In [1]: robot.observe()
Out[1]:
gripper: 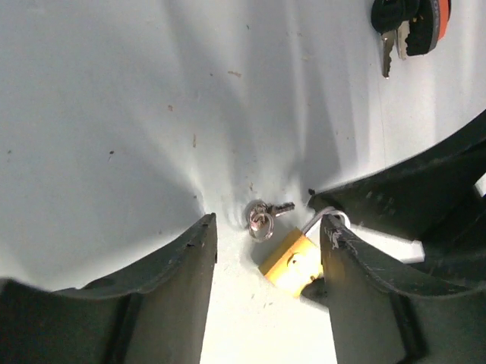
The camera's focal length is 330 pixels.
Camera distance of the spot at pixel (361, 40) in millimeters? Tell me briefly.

Around 205 mm.

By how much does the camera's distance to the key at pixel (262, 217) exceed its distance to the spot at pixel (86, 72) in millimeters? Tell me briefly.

by 57 mm

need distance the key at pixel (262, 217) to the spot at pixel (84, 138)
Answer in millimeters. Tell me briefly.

Somewhere around 93 mm.

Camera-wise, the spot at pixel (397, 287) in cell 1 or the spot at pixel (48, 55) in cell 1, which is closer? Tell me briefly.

Should be the spot at pixel (397, 287) in cell 1.

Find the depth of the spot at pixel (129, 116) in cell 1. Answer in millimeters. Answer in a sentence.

Its depth is about 129 mm.

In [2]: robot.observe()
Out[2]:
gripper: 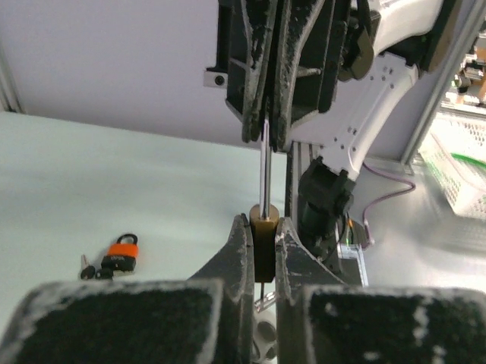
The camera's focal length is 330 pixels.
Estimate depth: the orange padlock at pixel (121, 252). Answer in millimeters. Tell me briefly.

512 mm from the camera.

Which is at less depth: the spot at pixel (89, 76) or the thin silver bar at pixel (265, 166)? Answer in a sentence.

The nearer one is the thin silver bar at pixel (265, 166).

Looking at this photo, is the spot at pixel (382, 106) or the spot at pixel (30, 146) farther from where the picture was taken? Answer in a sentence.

The spot at pixel (30, 146) sits farther back.

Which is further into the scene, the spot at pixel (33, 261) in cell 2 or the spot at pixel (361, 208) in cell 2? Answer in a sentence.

The spot at pixel (361, 208) in cell 2 is the farther one.

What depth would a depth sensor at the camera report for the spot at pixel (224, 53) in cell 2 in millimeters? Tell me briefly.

191 mm or so.

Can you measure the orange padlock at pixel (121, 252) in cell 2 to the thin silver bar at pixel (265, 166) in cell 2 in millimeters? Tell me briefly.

Around 449 mm.

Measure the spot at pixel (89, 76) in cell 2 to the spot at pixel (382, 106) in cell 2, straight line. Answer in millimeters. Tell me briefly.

689 mm

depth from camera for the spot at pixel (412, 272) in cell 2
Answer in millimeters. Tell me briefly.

Approximately 550 mm.

